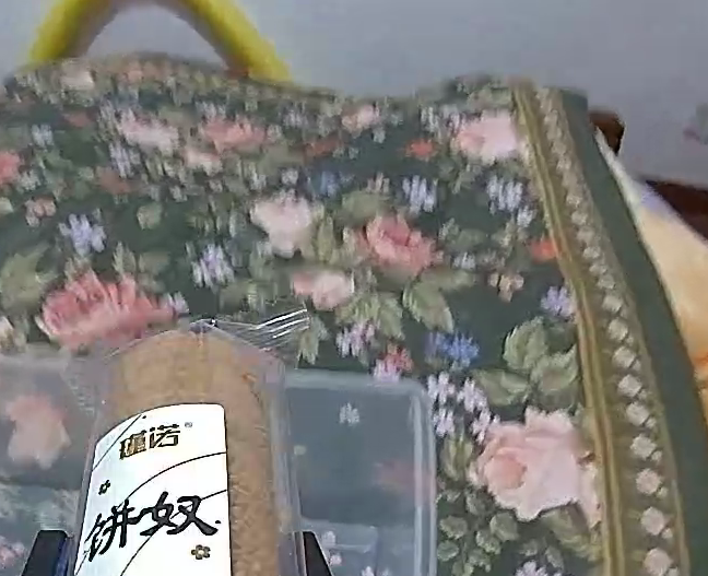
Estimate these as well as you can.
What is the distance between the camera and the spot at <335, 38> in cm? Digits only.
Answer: 129
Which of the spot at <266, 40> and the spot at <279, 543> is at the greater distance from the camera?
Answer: spot at <266, 40>
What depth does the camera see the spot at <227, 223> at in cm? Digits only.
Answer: 37
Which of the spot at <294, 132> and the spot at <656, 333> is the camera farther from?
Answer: spot at <294, 132>
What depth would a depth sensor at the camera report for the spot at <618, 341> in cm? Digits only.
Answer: 32
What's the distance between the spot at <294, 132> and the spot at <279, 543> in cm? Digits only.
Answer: 48
